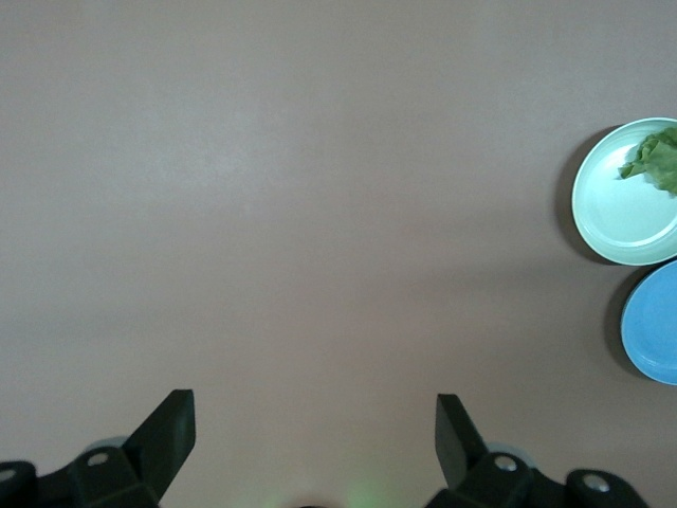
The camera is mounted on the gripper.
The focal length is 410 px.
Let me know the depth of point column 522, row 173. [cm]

Approx. 57.7 cm

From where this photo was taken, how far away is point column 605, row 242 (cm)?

Approx. 57.6 cm

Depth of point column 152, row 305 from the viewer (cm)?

Approx. 63.0 cm

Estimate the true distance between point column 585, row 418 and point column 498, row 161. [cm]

Approx. 43.2 cm

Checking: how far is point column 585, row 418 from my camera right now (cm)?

Approx. 64.7 cm

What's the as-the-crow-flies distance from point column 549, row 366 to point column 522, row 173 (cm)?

Approx. 30.1 cm

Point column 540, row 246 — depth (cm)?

Approx. 59.6 cm

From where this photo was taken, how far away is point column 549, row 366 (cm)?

Approx. 63.2 cm

